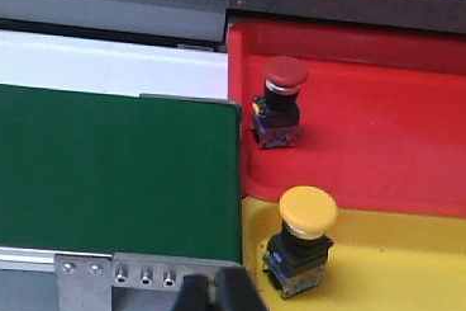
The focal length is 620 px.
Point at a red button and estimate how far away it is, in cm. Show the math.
Location: (284, 70)
Edge pixels: (265, 71), (307, 71)
Span in pixels = 307 - 265 = 42 px
Actual span ≈ 3.4 cm
Distance from the camera = focal length · actual span / span in pixels = 620 · 3.4 / 42 = 50.2 cm
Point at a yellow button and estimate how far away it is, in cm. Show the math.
Location: (309, 210)
Edge pixels: (288, 190), (327, 229)
Span in pixels = √((327 - 288)² + (229 - 190)²) = 55 px
Actual span ≈ 3.6 cm
Distance from the camera = focal length · actual span / span in pixels = 620 · 3.6 / 55 = 40.6 cm
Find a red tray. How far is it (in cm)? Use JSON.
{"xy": [438, 126], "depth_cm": 58.5}
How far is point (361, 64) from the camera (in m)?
0.643
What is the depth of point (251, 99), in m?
0.584
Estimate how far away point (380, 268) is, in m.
0.458
